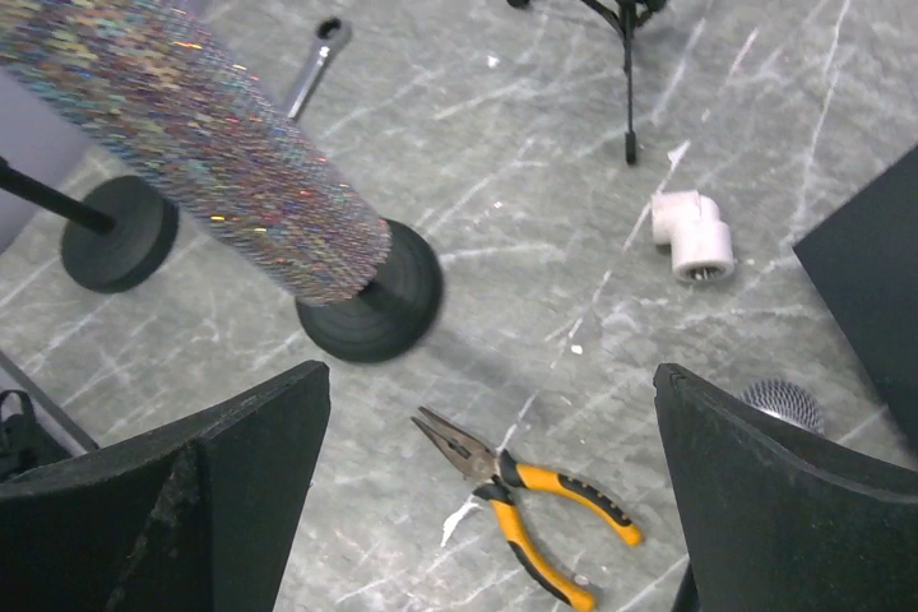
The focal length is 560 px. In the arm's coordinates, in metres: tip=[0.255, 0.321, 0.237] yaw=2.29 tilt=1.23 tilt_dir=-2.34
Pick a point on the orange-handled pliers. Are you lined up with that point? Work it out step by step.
Orange-handled pliers: pixel (494, 468)
Where the gripper would land if it went straight down: (580, 449)
Gap right in the picture ≈ -0.054 m
Gap up in the picture ≈ -0.012 m
Picture right, in the arm's axes = (cos(yaw), sin(yaw)) = (cos(2.29), sin(2.29)) = (-0.659, 0.752)
Picture up, in the arm's axes = (-sin(yaw), cos(yaw)) = (-0.752, -0.659)
Move = gap right * picture right + gap up * picture up = -0.054 * (-0.659, 0.752) + (-0.012) * (-0.752, -0.659) = (0.045, -0.033) m
Target = tip + move = (0.255, 0.321) + (0.045, -0.033) = (0.300, 0.288) m
Length of the move = sqrt(0.045^2 + (-0.033)^2) = 0.056 m
Lined up (within 0.02 m)? 0.056 >= 0.02, so no
